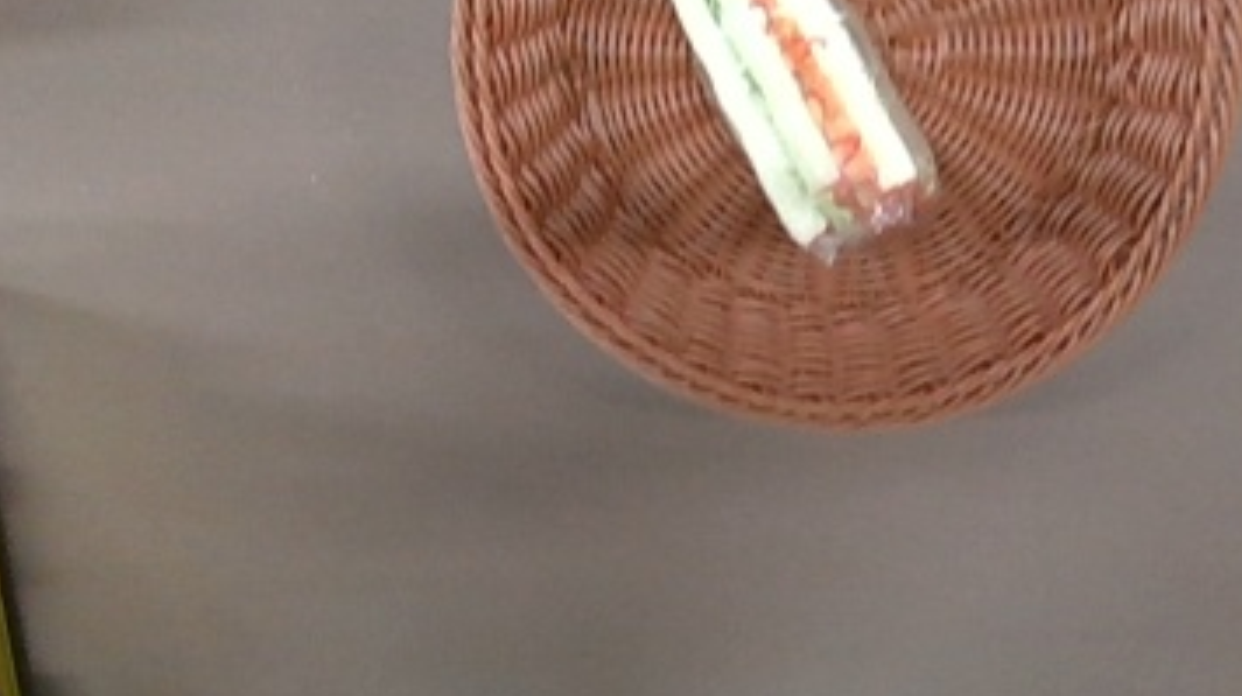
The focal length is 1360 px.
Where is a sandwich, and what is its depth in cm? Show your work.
Location: (795, 64)
Opposite edges: (717, 100), (852, 27)
Size in pixels = sqrt((852 - 717)**2 + (100 - 27)**2) = 153 px
Physical size ~ 5.3 cm
Depth = focal length * physical size / size in pixels = 1360 * 5.3 / 153 = 47.1 cm
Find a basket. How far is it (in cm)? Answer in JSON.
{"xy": [1068, 239], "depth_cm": 54.7}
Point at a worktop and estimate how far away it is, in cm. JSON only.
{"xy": [302, 536], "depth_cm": 64.2}
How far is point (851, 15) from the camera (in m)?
0.477
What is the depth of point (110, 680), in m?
0.675
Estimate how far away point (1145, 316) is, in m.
0.582
